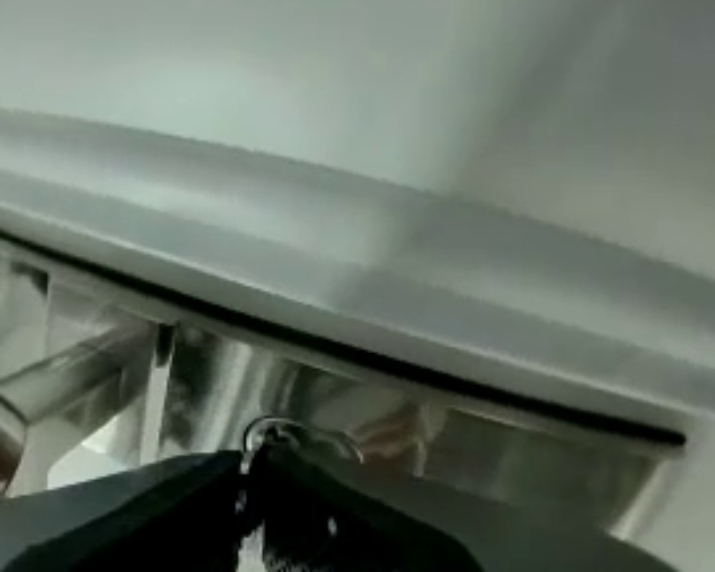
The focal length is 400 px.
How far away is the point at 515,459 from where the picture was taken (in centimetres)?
12.3

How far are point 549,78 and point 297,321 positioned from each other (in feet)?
0.311

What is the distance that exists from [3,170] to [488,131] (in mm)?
137

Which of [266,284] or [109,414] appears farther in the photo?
[109,414]

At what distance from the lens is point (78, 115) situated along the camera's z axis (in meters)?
0.083

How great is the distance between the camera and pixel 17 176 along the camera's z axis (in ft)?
0.296

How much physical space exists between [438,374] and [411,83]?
0.086 metres

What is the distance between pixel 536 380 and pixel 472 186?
7.2 centimetres

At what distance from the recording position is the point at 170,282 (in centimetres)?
12.8

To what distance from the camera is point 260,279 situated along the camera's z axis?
9.5cm

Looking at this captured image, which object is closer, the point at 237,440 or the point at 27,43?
the point at 27,43

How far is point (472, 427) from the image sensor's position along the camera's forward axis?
0.121 metres

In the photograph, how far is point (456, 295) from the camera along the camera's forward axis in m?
0.092

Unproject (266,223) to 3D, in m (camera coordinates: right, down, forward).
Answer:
(-0.021, -0.015, 0.090)

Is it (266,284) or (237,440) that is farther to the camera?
(237,440)

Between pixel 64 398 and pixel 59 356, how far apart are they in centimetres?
2.0

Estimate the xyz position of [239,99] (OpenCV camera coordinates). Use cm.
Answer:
(-2.5, -4.2, 8.1)

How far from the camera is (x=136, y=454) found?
0.427 ft

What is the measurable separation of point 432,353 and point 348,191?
62 millimetres

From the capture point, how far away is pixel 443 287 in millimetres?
92

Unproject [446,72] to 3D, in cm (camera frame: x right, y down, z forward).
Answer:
(2.0, -4.2, 7.7)
